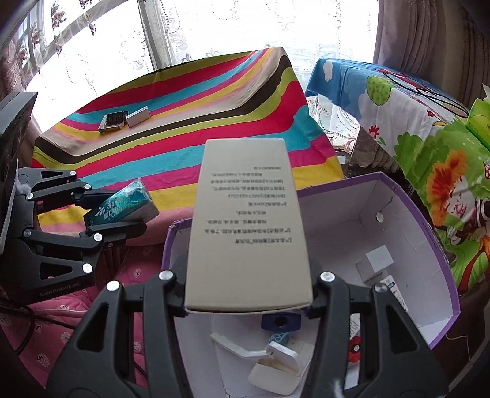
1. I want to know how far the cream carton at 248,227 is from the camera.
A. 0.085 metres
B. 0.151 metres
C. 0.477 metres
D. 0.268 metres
A. 0.085 metres
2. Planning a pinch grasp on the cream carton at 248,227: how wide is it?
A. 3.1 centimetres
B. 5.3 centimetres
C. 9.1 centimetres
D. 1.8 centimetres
B. 5.3 centimetres
